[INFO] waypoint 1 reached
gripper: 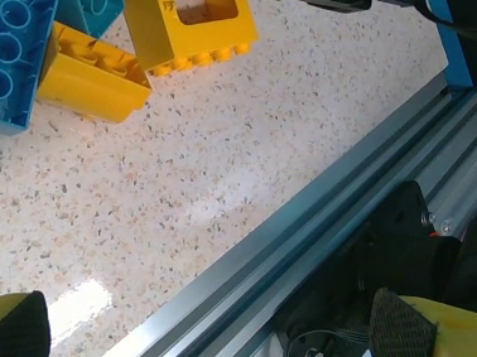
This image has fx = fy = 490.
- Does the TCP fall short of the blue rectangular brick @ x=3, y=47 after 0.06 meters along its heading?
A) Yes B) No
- A) Yes
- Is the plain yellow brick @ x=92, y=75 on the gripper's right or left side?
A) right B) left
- B) left
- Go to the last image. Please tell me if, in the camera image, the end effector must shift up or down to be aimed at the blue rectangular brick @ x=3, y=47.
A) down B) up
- B) up
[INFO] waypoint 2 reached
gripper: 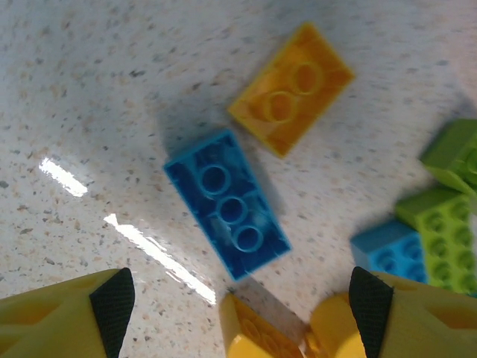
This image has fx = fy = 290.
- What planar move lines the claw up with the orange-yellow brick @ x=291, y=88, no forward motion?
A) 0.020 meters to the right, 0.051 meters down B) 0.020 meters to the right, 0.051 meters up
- B) 0.020 meters to the right, 0.051 meters up
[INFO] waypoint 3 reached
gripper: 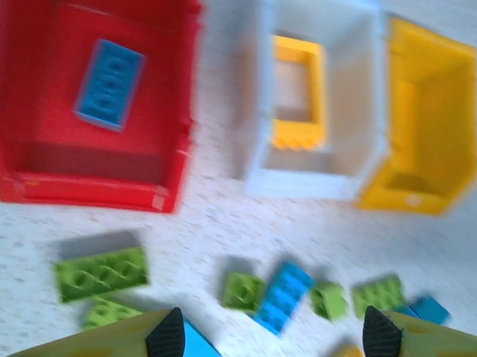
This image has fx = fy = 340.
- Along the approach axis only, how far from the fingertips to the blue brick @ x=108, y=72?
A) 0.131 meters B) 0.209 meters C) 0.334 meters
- B) 0.209 meters
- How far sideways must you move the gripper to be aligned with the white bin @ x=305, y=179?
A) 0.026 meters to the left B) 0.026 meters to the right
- B) 0.026 meters to the right
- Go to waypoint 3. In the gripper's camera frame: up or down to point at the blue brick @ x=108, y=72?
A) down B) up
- B) up
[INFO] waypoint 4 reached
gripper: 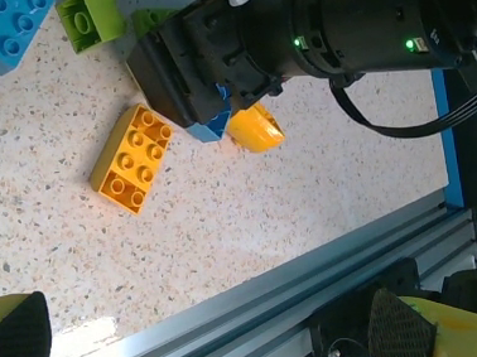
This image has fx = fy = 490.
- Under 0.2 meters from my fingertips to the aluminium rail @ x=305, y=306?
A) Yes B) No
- B) No
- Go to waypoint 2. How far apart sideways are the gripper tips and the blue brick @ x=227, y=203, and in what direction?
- 0.007 meters to the left.
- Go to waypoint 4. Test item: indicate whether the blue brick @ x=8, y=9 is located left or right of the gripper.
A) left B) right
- A) left
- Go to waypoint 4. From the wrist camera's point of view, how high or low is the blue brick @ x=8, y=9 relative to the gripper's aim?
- 0.018 meters up.
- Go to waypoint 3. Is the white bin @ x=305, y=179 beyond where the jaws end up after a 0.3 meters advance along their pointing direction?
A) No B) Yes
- A) No
